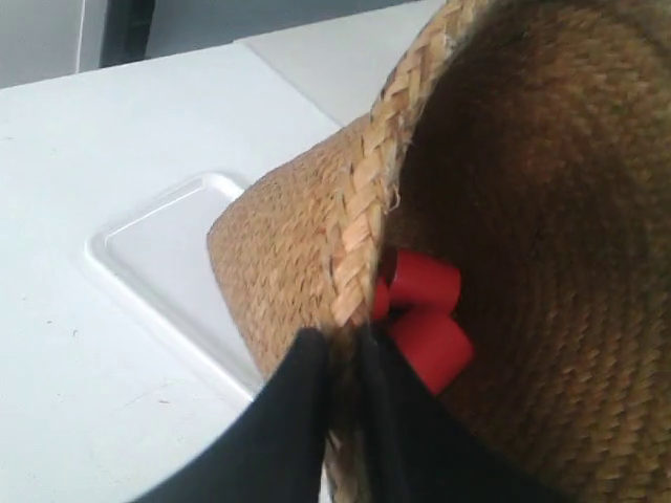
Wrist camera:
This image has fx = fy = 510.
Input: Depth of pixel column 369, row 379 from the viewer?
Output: Close to 9.2 centimetres.
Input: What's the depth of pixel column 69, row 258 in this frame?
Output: Maybe 48.5 centimetres.
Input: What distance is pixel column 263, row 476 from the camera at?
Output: I'd say 6.5 centimetres.
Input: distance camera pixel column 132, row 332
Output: 46.2 centimetres from the camera.
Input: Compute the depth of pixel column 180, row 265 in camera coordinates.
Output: Depth: 52.9 centimetres.
